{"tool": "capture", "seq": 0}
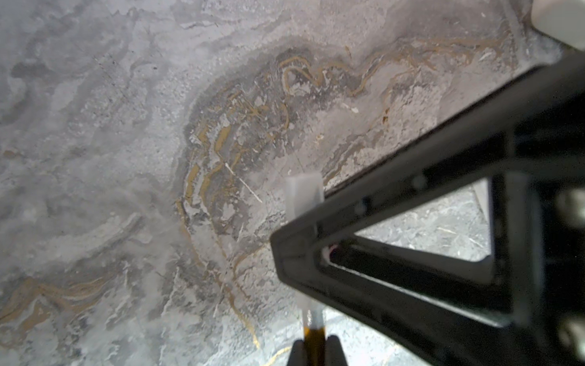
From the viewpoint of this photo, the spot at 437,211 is 147 mm away.
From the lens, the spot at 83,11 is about 141 mm away.
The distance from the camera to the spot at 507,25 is 160 mm.
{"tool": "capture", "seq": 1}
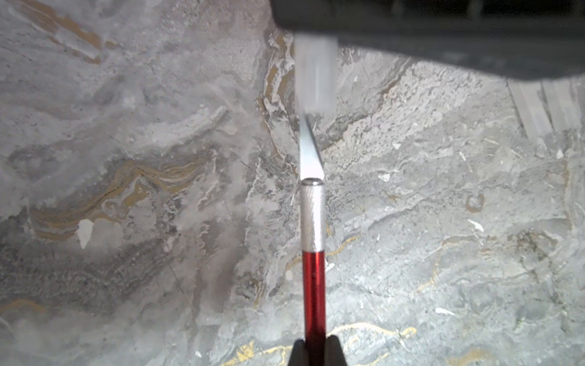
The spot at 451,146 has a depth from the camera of 158 mm.
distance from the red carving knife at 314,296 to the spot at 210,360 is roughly 94 mm
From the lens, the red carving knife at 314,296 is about 78 mm away.
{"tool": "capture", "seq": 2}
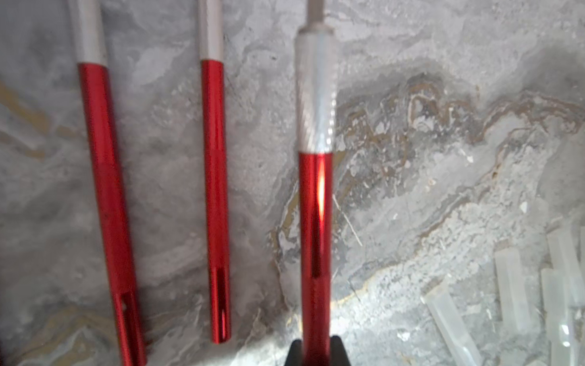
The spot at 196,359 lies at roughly 103 mm from the camera.
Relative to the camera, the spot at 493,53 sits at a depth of 127 mm.
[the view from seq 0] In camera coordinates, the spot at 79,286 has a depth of 130 mm.
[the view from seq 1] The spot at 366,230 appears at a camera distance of 149 mm.
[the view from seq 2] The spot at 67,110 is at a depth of 94 mm.
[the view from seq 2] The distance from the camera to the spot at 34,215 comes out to 92 mm.
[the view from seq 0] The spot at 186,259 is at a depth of 135 mm.
